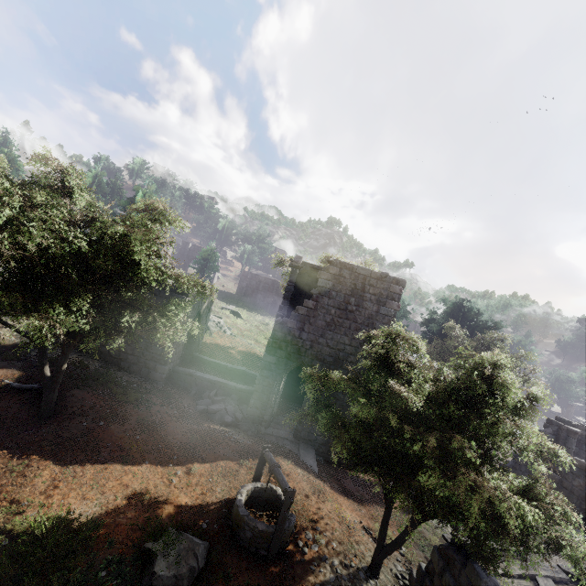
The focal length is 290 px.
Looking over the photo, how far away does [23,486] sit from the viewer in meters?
7.62

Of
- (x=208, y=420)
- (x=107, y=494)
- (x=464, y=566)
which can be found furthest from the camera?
(x=208, y=420)

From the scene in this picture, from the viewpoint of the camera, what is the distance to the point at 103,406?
1159 cm

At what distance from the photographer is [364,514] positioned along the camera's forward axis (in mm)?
12016

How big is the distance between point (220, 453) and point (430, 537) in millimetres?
9870

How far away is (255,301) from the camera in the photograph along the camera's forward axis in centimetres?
5038

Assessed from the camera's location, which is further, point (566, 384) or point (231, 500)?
point (566, 384)

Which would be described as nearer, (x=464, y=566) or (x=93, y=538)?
(x=93, y=538)

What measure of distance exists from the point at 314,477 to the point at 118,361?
1126 centimetres

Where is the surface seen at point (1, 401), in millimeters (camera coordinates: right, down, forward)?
(-10241, 3810, 10289)

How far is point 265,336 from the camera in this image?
36.4 meters

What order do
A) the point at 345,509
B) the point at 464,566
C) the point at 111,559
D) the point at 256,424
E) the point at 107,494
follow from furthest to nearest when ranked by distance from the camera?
1. the point at 256,424
2. the point at 345,509
3. the point at 107,494
4. the point at 464,566
5. the point at 111,559

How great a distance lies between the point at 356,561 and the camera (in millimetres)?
9062

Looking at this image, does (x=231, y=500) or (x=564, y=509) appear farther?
(x=231, y=500)

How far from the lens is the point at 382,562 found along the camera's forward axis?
8.91 metres

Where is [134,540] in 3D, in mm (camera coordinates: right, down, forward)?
(-4007, 6247, 7391)

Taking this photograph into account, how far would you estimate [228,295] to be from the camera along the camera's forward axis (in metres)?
49.7

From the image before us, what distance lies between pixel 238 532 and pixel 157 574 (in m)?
2.42

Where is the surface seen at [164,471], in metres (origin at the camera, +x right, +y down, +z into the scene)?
(-4.32, 5.98, 9.84)

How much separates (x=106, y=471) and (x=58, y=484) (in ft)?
4.02

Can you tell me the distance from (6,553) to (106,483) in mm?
2280

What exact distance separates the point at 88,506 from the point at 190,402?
7295 millimetres

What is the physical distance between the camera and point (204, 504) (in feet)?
30.6
